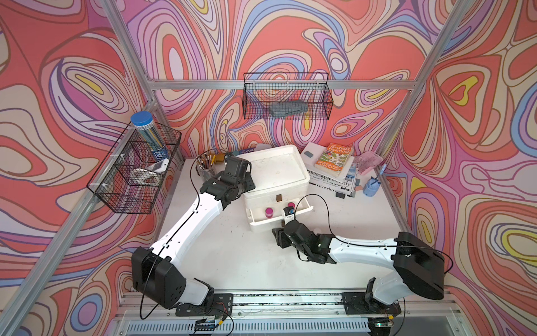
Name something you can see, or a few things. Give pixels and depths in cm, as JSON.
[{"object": "mesh pencil cup", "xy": [204, 161], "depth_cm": 99.7}, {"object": "newspaper stack", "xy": [347, 187], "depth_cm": 104.1}, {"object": "pink plastic bag", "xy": [364, 161], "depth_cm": 119.3}, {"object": "blue small cup", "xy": [371, 185], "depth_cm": 100.2}, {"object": "white book with grey patch", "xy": [310, 154], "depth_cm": 111.3}, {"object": "white object in left basket", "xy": [151, 175], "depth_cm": 72.2}]
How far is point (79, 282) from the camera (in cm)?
59.8
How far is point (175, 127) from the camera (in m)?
1.08
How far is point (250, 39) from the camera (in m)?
0.81
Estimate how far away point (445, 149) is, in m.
0.78
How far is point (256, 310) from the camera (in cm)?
74.1
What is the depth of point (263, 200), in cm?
80.8
